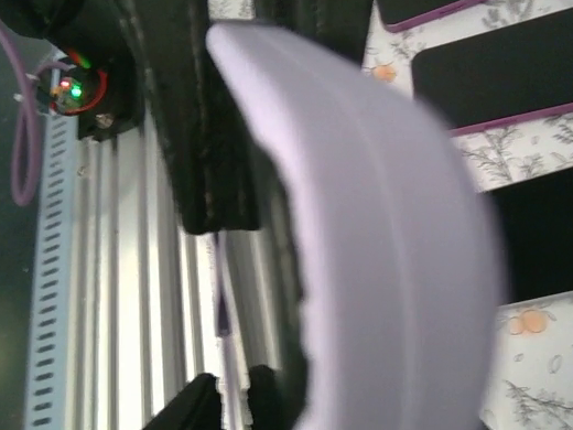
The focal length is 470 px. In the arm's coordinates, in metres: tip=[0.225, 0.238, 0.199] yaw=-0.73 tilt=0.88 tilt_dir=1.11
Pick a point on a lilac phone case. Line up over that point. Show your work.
Lilac phone case: at (461, 3)
Spot straight below the gripper: (432, 419)
Error right in the picture ≈ 0.050 m
Error up in the picture ≈ 0.277 m
Picture right, in the arm's axes = (cos(yaw), sin(yaw)) = (cos(-0.73), sin(-0.73)) = (0.745, -0.667)
Picture up, in the arm's axes = (-sin(yaw), cos(yaw)) = (0.667, 0.745)
Move = error right × picture right + error up × picture up = 0.050 × (0.745, -0.667) + 0.277 × (0.667, 0.745) = (0.222, 0.173) m
Target = tip + move = (0.225, 0.238) + (0.222, 0.173) = (0.447, 0.411) m
Distance to move = √(0.222² + 0.173²) = 0.281 m
Lined up to begin with (within 0.02 m)? 0.281 ≥ 0.02, so no
